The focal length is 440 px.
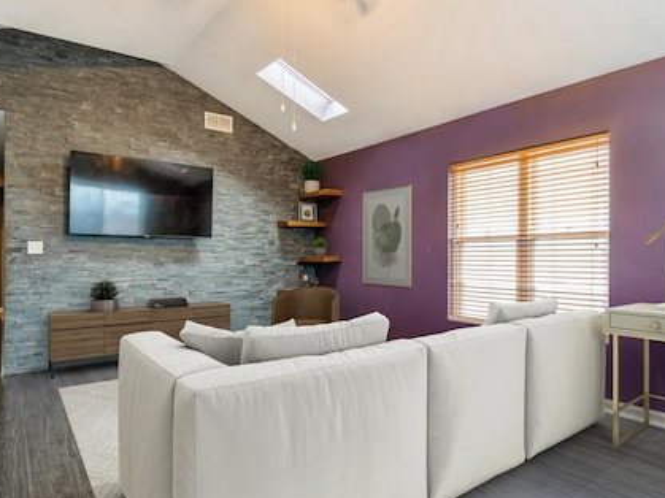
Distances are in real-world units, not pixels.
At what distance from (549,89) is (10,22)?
444cm

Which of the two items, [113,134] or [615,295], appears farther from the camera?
[113,134]

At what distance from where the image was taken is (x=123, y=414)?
6.22 feet

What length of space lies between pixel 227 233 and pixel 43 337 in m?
2.20

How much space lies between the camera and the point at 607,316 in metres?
2.68

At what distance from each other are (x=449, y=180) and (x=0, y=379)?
4.58m

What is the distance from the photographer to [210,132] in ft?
17.5

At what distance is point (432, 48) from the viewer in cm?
353

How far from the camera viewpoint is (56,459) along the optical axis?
240 centimetres

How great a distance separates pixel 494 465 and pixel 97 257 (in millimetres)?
4188

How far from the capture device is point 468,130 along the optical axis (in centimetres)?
420

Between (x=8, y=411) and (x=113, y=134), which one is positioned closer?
(x=8, y=411)

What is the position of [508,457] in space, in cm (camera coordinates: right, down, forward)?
(89, 106, 221)

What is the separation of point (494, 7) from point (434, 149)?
1660mm

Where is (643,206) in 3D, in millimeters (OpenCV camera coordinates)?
(2153, -290, 3073)

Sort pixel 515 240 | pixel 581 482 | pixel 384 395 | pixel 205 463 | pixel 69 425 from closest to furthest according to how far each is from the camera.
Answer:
pixel 205 463, pixel 384 395, pixel 581 482, pixel 69 425, pixel 515 240

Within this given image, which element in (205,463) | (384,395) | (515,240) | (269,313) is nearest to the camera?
(205,463)

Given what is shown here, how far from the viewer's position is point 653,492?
209 cm

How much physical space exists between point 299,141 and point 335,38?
2088mm

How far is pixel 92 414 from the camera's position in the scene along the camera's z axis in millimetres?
3082

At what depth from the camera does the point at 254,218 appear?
567 cm

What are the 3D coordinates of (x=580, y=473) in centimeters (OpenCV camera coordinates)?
(128, 117, 226)
